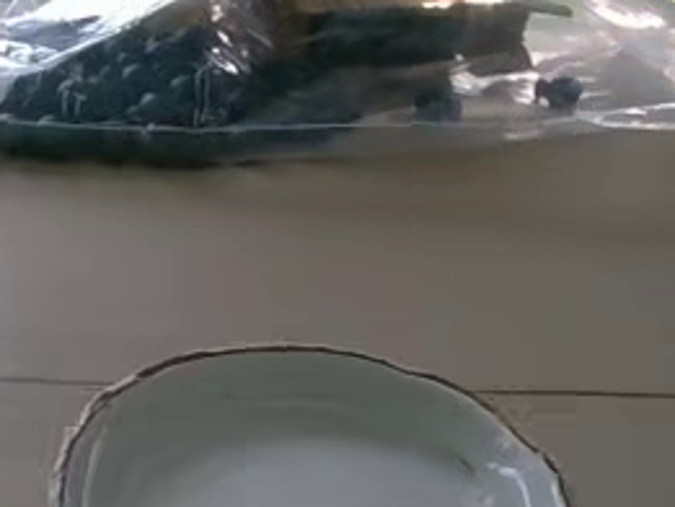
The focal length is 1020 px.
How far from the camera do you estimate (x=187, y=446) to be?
9.0cm

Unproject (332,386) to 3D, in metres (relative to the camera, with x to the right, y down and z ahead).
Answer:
(-0.001, 0.014, 0.104)

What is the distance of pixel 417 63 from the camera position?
0.46 metres

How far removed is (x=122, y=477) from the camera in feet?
0.27

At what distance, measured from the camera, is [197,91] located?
1.285 ft

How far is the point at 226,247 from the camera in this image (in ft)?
1.08

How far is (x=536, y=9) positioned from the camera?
49.1cm

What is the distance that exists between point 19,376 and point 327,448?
0.544 ft

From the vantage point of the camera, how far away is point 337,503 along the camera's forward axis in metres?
0.09

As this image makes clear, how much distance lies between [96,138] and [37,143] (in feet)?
0.07

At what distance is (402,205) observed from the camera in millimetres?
371

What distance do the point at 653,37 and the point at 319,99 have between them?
166 mm

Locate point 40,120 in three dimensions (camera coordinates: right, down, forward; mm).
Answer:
(-109, -49, 376)

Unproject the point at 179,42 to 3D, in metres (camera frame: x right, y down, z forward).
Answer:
(-0.059, -0.077, 0.389)

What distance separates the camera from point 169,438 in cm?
9.0
